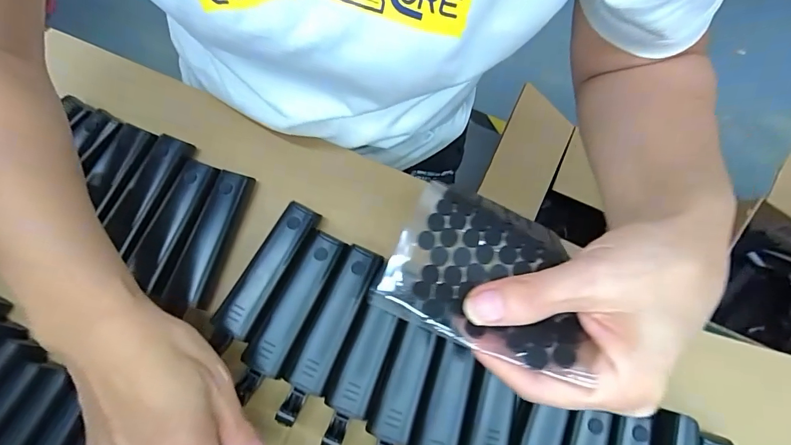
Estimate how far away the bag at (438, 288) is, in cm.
21.2
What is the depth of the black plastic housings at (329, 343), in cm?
32.3
